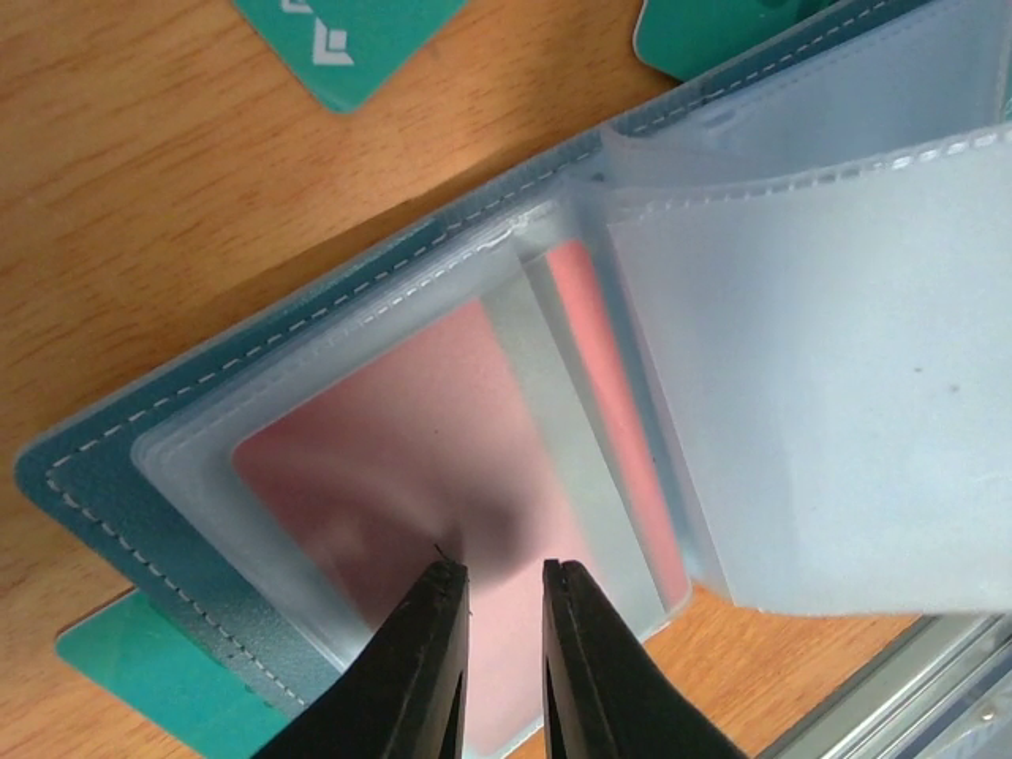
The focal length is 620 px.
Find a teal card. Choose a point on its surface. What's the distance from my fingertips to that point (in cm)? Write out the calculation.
Where the fingertips would meet: pixel (505, 594), depth ≈ 9.5 cm
Teal card: pixel (128, 649), depth ≈ 8.9 cm
Ahead = object depth − fingertip depth = 8.9 − 9.5 = -0.6 cm
Right of the fingertips ≈ -5.5 cm
Down from the fingertips ≈ 0.6 cm
Straight-line distance = √(ahead² + right² + down²) = √((-0.6)² + (-5.5)² + 0.6²) = 5.6 cm
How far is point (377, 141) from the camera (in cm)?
7.6
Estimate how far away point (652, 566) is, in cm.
13.7
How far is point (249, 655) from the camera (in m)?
0.10
